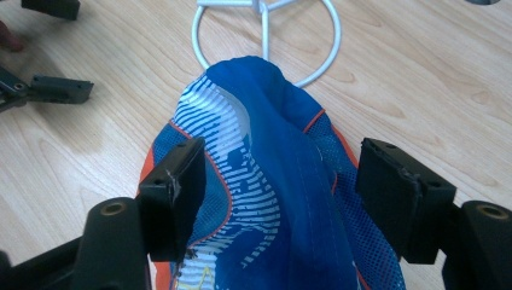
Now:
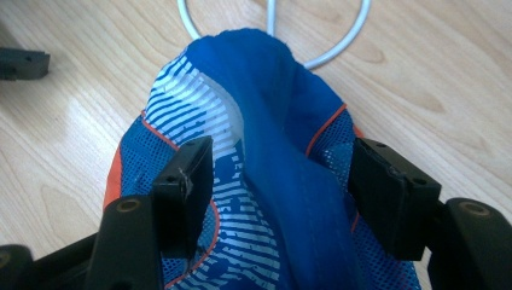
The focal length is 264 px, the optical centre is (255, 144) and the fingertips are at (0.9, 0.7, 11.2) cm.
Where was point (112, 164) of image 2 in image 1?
[145, 162]
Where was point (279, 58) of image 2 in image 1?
[273, 74]
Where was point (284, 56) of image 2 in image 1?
[276, 73]
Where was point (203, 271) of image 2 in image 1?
[221, 233]
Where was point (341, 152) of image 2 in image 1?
[323, 143]
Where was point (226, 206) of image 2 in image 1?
[236, 188]
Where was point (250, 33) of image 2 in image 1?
[252, 59]
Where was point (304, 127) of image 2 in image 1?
[294, 125]
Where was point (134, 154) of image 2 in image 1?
[164, 151]
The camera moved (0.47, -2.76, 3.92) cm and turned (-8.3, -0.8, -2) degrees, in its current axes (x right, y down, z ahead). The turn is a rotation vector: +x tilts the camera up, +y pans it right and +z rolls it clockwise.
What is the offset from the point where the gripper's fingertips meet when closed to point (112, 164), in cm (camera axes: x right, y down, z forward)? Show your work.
Match in image 1: (145, 162)
Lens distortion: small
With the camera's turn undone = (145, 162) rotated by (8.3, 0.8, 2) degrees = (149, 120)
Disparity in y = 120 - 164 = -44 px
Pixels from centre = 120 - 144 = -24 px
Depth = (focal length * move down - pixels from centre * move ahead) / disparity = (264 * (-2.76) - (-24) * 3.92) / (-44) = (-728.64 - (-94.08)) / (-44) = -634.56 / (-44) = 14.4 cm
Right of the camera = (x - centre x) * depth / focal length = (112 - 255) * 14.4 / 264 = -7.8 cm
Down from the camera = (y - centre y) * depth / focal length = (164 - 144) * 14.4 / 264 = 1.1 cm
Offset = (right, down, depth) - fingertips = (-7.8, 1.1, 14.4) - (0.9, 0.7, 11.2) = (-8.7, 0.4, 3.2) cm
Between the fingers? no
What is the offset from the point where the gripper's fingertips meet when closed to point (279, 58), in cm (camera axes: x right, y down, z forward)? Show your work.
Match in image 1: (273, 74)
Lens distortion: small
With the camera's turn undone = (273, 74) rotated by (8.3, 0.8, 2) degrees = (281, 32)
Disparity in y = 32 - 58 = -26 px
Pixels from centre = 32 - 144 = -112 px
Depth = (focal length * move down - pixels from centre * move ahead) / disparity = (264 * (-2.76) - (-112) * 3.92) / (-26) = (-728.64 - (-439.04)) / (-26) = -289.6 / (-26) = 11.1 cm
Right of the camera = (x - centre x) * depth / focal length = (279 - 255) * 11.1 / 264 = 1.0 cm
Down from the camera = (y - centre y) * depth / focal length = (58 - 144) * 11.1 / 264 = -3.6 cm
Offset = (right, down, depth) - fingertips = (1.0, -3.6, 11.1) - (0.9, 0.7, 11.2) = (0.1, -4.3, -0.1) cm
Between the fingers? no
